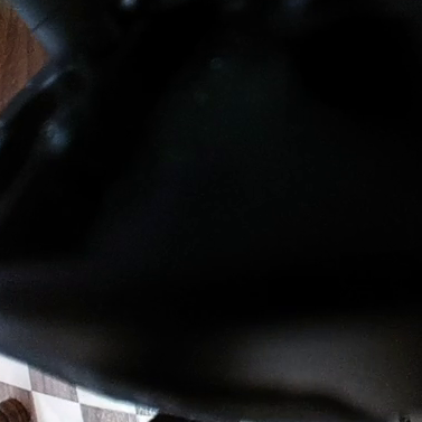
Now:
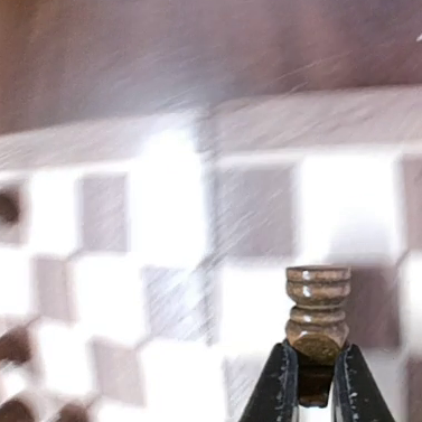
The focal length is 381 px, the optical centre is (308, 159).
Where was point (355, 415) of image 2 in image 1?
on the gripper
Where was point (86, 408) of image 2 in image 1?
out of view
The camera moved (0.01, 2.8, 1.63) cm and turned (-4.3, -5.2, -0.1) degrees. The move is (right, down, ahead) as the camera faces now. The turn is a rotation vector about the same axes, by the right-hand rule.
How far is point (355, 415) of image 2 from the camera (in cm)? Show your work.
In image 1: it moves with the camera, so can't triangulate
Estimated depth ≈ 6.2 cm
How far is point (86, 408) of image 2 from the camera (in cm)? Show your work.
In image 1: out of view, so can't triangulate
Estimated depth ≈ 11.3 cm
